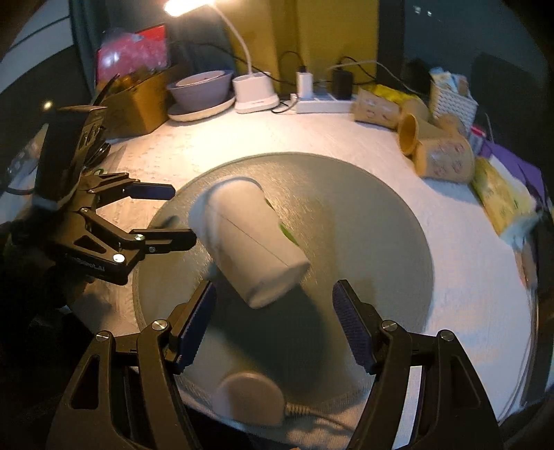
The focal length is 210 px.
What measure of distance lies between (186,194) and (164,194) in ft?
0.133

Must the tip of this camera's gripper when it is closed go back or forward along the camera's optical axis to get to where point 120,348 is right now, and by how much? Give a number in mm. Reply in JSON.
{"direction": "back", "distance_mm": 71}

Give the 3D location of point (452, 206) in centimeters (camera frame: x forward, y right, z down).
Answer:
(21.1, 23.9, -2.7)

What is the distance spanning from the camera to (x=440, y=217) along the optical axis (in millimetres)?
203

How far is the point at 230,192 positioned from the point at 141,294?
14.1 centimetres

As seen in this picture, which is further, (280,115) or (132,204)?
(280,115)

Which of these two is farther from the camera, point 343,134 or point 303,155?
point 343,134

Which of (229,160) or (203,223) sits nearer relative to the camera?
(203,223)

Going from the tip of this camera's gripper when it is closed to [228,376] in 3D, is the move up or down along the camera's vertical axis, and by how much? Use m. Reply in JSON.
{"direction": "down", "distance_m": 0.071}

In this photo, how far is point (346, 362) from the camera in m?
0.128

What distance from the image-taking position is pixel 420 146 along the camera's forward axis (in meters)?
0.230

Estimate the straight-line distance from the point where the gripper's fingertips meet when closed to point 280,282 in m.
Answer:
0.003

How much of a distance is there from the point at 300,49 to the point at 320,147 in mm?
280

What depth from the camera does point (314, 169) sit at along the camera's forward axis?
0.272 metres

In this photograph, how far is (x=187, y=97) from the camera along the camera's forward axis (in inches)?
15.15

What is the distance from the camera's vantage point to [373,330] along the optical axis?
0.072m

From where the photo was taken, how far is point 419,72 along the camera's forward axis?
0.346 m

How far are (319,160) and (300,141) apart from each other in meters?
0.065

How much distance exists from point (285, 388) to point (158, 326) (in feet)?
0.351

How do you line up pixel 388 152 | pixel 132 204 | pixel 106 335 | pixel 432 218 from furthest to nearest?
pixel 388 152 > pixel 132 204 > pixel 432 218 > pixel 106 335

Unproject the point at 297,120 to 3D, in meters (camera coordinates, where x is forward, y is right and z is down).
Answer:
(0.381, 0.047, -0.208)

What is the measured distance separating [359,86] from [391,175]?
308 millimetres

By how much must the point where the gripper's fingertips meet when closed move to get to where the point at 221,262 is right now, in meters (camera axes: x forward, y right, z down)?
(0.014, -0.037, -0.011)

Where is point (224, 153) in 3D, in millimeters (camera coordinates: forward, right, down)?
(321, -78, -118)

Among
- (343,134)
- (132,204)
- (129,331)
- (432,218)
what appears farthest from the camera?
(343,134)

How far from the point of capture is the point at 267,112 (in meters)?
0.421

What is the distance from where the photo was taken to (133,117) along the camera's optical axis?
14.68 inches
